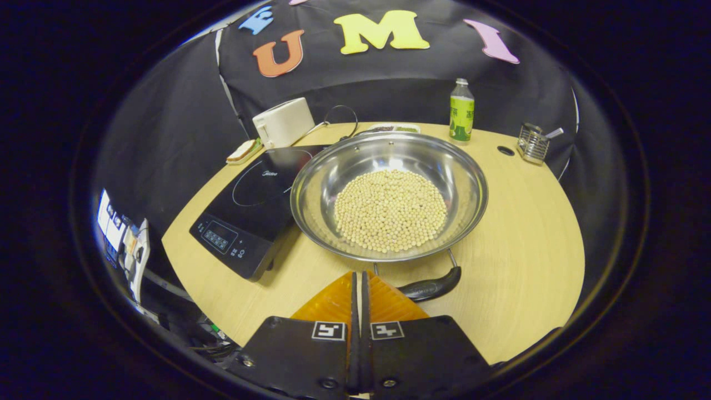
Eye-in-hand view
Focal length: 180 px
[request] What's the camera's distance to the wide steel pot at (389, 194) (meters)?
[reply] I'd estimate 0.288 m.
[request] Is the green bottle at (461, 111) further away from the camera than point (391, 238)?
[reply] yes
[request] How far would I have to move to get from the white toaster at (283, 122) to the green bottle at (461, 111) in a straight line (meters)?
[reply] About 0.520 m apart.
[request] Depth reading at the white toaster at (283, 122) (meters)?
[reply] It's 0.484 m away.
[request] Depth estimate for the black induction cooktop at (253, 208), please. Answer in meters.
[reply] That's 0.269 m.
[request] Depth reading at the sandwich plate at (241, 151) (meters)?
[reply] Estimated at 0.551 m.
